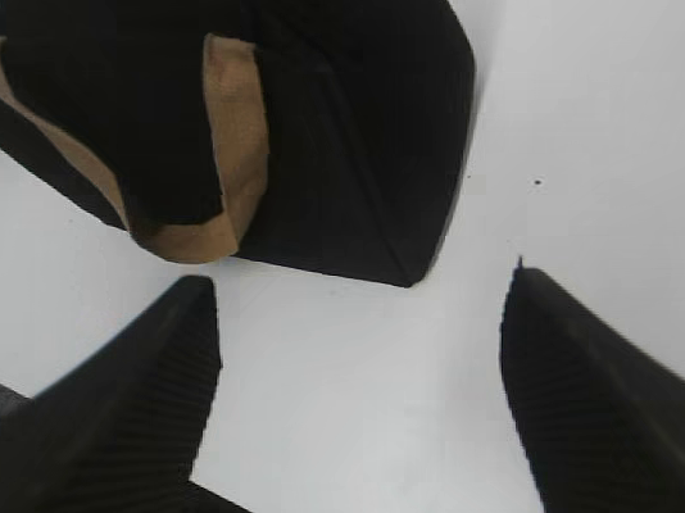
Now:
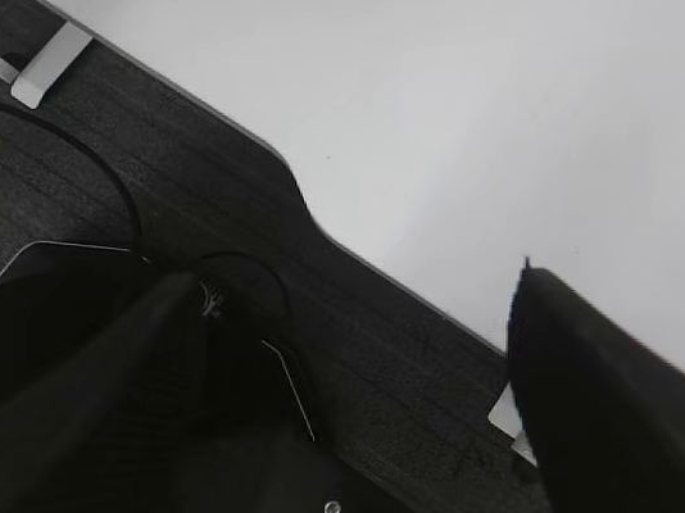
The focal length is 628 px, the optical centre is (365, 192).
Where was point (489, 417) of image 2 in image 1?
out of view
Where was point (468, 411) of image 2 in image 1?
out of view
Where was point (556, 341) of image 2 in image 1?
on the gripper
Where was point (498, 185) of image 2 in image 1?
out of view
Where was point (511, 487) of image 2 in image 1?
out of view
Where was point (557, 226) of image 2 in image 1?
out of view
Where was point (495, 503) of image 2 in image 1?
out of view
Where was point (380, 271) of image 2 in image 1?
out of view
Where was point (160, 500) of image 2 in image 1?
on the gripper
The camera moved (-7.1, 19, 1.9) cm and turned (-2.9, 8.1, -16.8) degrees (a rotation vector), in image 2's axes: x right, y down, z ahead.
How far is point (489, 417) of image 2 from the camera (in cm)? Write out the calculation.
Match in image 1: out of view, so can't triangulate
Depth ~ 90.4 cm
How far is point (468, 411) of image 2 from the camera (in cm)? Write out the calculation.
Match in image 1: out of view, so can't triangulate
Depth ~ 91.6 cm
